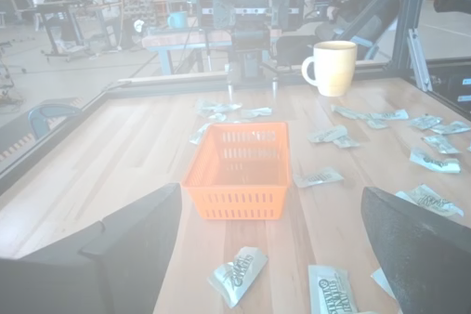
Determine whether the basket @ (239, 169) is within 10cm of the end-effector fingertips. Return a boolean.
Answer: False
